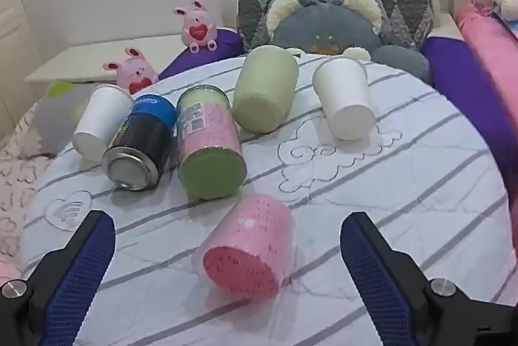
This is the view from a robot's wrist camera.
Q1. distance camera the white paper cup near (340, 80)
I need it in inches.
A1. 15.4 inches.

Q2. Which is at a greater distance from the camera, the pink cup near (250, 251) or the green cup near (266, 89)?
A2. The green cup.

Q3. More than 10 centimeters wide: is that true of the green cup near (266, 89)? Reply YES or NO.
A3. NO.

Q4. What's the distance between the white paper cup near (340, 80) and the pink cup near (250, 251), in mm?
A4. 243 millimeters.

